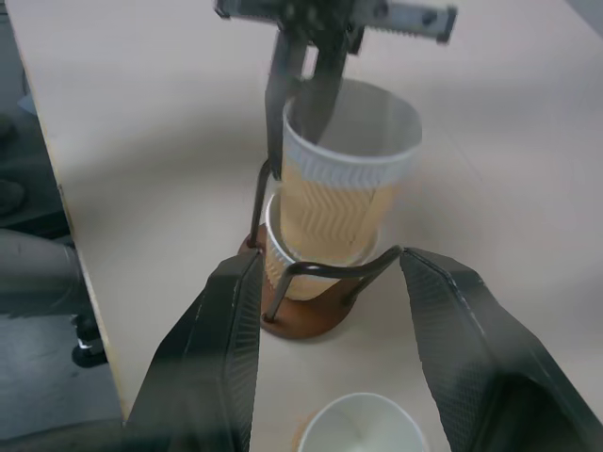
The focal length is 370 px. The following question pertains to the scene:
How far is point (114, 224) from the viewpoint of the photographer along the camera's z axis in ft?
1.013

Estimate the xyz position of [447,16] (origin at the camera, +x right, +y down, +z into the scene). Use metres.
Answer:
(0.062, -0.086, 0.152)

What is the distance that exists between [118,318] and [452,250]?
299mm

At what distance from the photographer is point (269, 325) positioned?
0.288 m

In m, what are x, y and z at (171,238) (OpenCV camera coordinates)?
(-0.105, 0.011, 0.311)

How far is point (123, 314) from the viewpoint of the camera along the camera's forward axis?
279mm

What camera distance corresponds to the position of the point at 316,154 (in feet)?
0.547

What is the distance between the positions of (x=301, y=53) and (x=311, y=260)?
0.115 m

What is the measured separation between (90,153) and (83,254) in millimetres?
99

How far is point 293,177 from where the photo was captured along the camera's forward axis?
187mm

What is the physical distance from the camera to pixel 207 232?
318 millimetres

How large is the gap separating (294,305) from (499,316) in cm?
23.2

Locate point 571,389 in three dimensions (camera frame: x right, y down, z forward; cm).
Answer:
(4.5, 2.7, 6.0)

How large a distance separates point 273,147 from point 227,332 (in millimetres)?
158

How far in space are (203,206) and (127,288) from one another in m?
0.092

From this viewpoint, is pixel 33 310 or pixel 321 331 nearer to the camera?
pixel 321 331

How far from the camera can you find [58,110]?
1.139ft

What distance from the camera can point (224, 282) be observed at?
0.249ft

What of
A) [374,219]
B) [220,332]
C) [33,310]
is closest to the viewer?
[220,332]

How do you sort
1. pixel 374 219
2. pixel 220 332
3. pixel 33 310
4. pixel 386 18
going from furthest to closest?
pixel 33 310
pixel 374 219
pixel 386 18
pixel 220 332

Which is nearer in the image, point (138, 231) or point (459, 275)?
point (459, 275)

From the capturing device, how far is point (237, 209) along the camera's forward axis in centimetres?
33.0
